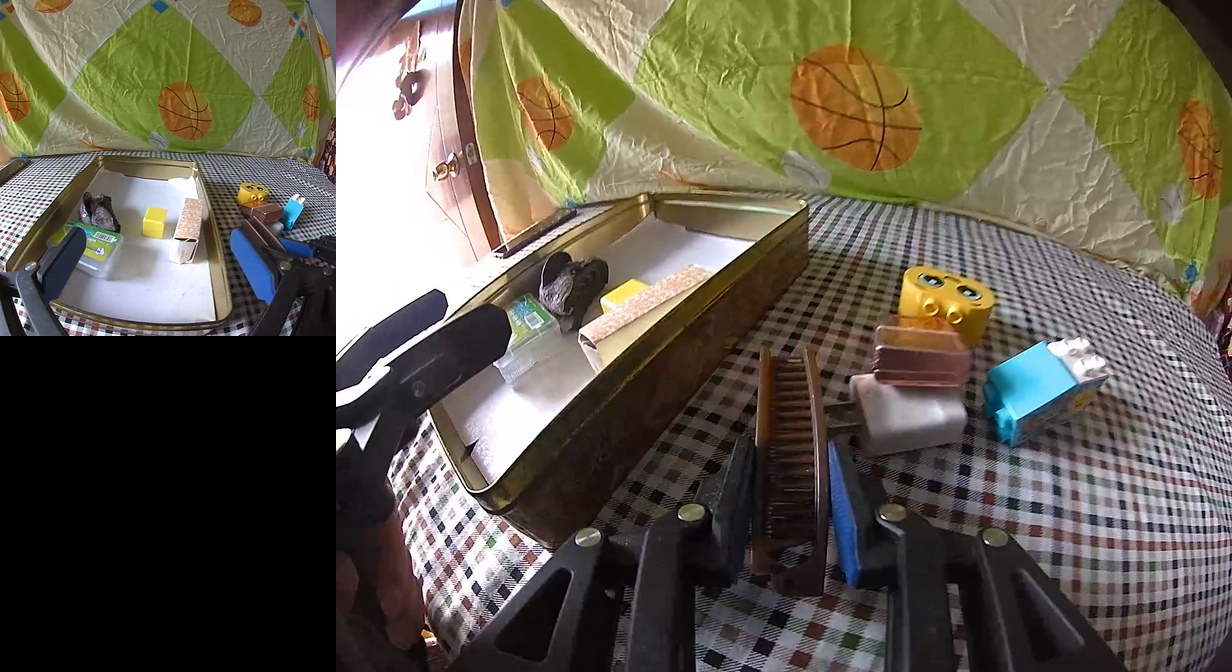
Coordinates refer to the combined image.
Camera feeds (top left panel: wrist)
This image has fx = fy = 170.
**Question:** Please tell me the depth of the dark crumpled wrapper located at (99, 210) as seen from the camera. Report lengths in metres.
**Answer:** 0.208 metres or so.

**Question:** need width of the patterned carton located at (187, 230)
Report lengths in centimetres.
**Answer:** Probably around 2.5 centimetres.

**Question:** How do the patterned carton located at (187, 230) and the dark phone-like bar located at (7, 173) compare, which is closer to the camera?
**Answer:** It's the patterned carton.

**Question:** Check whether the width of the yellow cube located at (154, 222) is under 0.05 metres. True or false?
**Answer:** true

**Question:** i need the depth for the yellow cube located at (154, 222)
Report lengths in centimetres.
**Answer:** Close to 20.5 centimetres.

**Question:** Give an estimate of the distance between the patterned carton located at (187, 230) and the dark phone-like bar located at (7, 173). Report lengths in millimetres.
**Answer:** That's roughly 470 millimetres.

